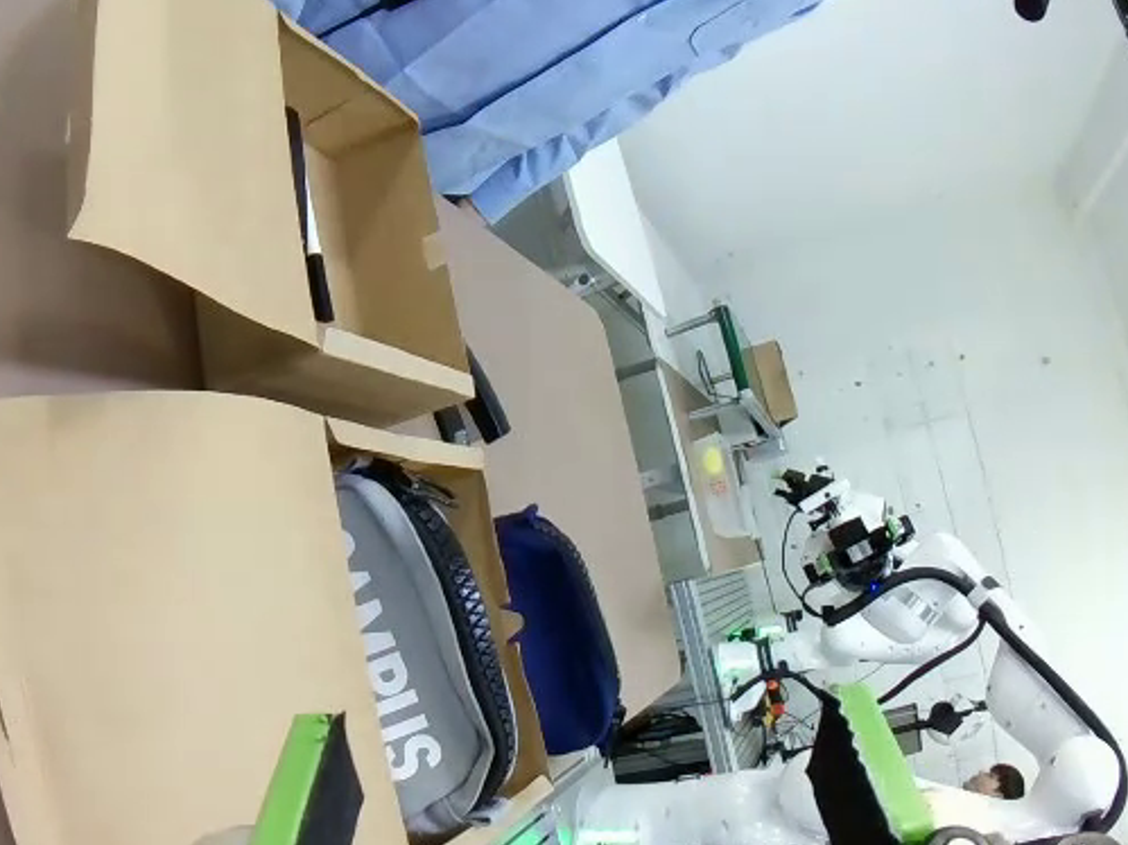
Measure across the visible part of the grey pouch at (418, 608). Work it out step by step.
True span ≈ 20.9 cm
Edge pixels: (382, 463), (472, 820)
Span in the image = √((472 − 382)² + (820 − 463)²) = 368 px
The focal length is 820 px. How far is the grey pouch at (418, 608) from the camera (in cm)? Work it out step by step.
Depth = focal length × true span ÷ span in the image = 820 × 20.9 ÷ 368 = 46.6 cm
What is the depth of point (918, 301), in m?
3.102
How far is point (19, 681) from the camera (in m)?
0.225
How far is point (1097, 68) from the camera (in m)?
2.136
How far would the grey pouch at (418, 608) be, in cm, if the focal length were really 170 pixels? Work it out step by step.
Depth = focal length × true span ÷ span in the image = 170 × 20.9 ÷ 368 = 9.7 cm
